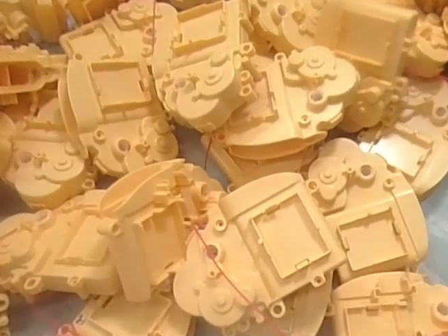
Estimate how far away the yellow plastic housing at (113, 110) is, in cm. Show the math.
Opposite edges: (118, 61), (118, 177)
Physical size ~ 8.6 cm
Apparent size = 177 - 61 = 116 px
Focal length ~ 450 px
Depth = focal length * physical size / apparent size = 450 * 8.6 / 116 = 33.4 cm
